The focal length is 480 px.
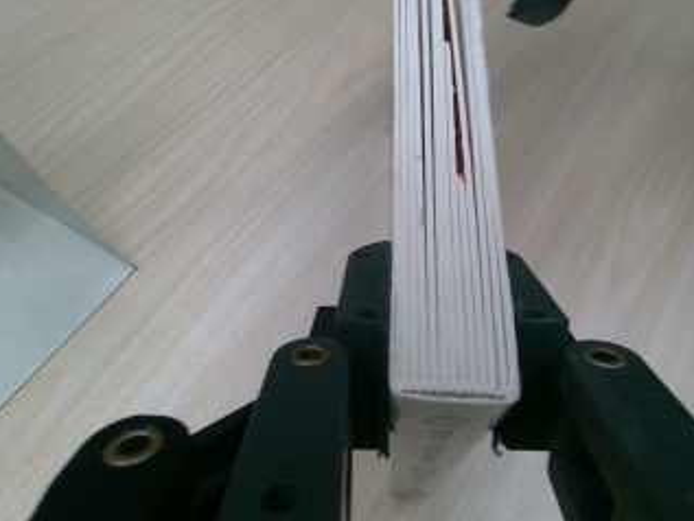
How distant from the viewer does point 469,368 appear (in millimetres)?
68

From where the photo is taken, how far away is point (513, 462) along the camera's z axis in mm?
171

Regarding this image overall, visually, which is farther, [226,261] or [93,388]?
[226,261]

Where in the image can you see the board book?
(449, 217)

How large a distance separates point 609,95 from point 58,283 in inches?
12.02

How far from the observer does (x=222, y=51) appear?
303 millimetres

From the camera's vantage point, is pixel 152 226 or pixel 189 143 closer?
pixel 152 226

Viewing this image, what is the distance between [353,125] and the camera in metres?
0.26

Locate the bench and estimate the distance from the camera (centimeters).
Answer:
(200,130), 26.8 centimeters

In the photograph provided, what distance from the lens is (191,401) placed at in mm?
192

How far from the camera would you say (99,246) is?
9.04 inches

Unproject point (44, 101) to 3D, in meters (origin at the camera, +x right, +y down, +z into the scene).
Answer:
(-0.171, -0.091, 0.287)

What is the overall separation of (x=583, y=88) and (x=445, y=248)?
247 mm

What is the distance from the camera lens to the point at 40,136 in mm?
273

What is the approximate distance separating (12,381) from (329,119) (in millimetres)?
189

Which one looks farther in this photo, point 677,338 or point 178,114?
point 178,114

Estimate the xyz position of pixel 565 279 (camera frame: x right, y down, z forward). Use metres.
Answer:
(0.100, 0.008, 0.208)

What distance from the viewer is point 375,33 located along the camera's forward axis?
304 millimetres

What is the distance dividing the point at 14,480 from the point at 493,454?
6.86 inches
